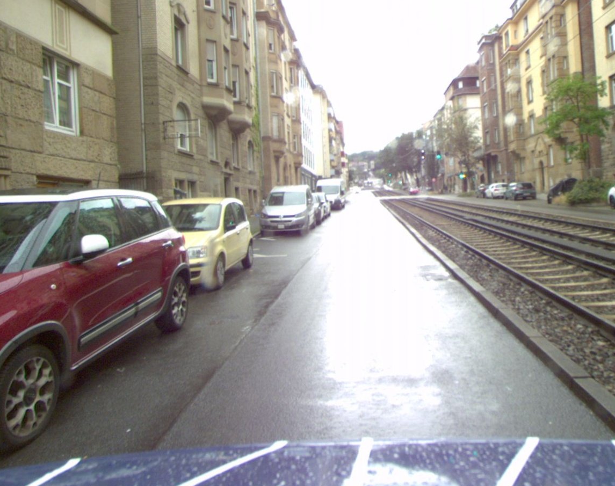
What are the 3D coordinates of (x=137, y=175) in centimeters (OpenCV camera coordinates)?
(-549, -233, 1696)

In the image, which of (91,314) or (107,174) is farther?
(107,174)

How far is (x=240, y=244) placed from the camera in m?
9.77

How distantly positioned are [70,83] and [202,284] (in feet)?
24.5

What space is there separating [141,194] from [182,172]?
213cm

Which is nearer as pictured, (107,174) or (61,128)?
(61,128)

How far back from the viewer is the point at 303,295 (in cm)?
817

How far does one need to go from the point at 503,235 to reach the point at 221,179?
13.4 meters

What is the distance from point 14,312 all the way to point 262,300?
4.76 metres

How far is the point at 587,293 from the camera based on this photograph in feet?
23.6

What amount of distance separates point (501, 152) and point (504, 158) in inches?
48.5

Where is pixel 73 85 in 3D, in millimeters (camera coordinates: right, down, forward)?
(-5539, -3848, 12284)

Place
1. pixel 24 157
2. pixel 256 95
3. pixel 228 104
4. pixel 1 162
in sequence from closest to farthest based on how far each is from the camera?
pixel 1 162 < pixel 24 157 < pixel 228 104 < pixel 256 95

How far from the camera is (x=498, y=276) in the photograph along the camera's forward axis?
872cm

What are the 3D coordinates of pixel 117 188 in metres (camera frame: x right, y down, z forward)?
(-5.03, -1.57, 13.99)

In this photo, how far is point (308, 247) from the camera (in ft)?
48.6

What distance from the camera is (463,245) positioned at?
13543mm

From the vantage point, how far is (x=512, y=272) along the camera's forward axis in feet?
30.2

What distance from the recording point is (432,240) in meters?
14.6

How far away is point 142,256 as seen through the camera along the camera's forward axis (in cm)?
525

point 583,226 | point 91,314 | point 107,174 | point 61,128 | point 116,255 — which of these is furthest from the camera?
point 583,226

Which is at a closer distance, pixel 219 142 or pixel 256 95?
pixel 219 142

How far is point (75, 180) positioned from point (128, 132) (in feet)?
17.5
